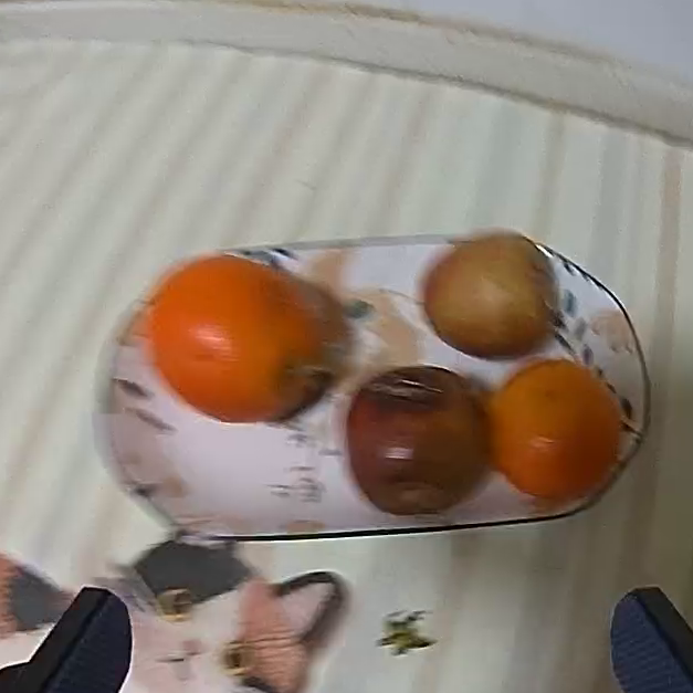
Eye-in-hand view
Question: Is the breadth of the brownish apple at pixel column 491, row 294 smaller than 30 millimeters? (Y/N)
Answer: N

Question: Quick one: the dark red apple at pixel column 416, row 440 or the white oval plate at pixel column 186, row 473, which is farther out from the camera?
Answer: The white oval plate

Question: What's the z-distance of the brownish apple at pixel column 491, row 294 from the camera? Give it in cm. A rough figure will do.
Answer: 31 centimeters

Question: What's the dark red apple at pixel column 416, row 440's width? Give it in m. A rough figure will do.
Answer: 0.06 meters

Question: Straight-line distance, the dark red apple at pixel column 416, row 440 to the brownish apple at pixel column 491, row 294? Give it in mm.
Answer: 81 millimeters

